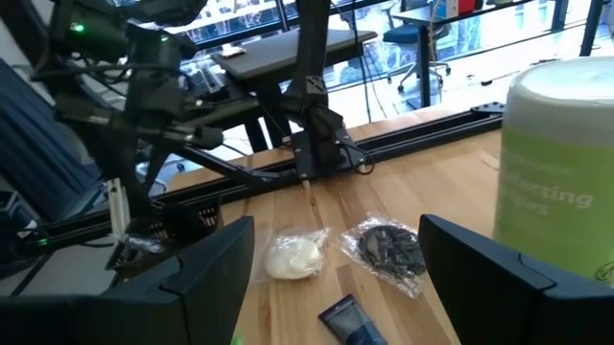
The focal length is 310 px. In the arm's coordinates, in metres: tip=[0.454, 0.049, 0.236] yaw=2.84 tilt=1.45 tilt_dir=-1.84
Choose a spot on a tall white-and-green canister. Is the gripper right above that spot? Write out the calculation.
Tall white-and-green canister: at (555, 164)
Where the gripper would land: below the image
Gap right in the image ≈ 0.154 m
Gap up in the image ≈ 0.116 m
Image right, in the arm's axes = (cos(yaw), sin(yaw)) = (cos(2.84), sin(2.84)) = (-0.955, 0.297)
Image up, in the arm's axes = (-sin(yaw), cos(yaw)) = (-0.297, -0.955)
Move = gap right × image right + gap up × image up = 0.154 × (-0.955, 0.297) + 0.116 × (-0.297, -0.955) = (-0.182, -0.065) m
Target = tip + move = (0.454, 0.049) + (-0.182, -0.065) = (0.272, -0.016) m
Length of the move = √((-0.182)² + (-0.065)²) = 0.193 m
Lined up (within 0.02 m)? 0.193 ≥ 0.02, so no
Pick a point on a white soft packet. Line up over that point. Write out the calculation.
White soft packet: at (292, 254)
Where the gripper would land: below the image
Gap right in the image ≈ -0.090 m
Gap up in the image ≈ 0.217 m
Image right, in the arm's axes = (cos(yaw), sin(yaw)) = (cos(2.84), sin(2.84)) = (-0.955, 0.297)
Image up, in the arm's axes = (-sin(yaw), cos(yaw)) = (-0.297, -0.955)
Move = gap right × image right + gap up × image up = -0.090 × (-0.955, 0.297) + 0.217 × (-0.297, -0.955) = (0.022, -0.234) m
Target = tip + move = (0.454, 0.049) + (0.022, -0.234) = (0.476, -0.185) m
Length of the move = √(0.022² + (-0.234)²) = 0.235 m
Lined up already (within 0.02 m)? 0.235 ≥ 0.02, so no
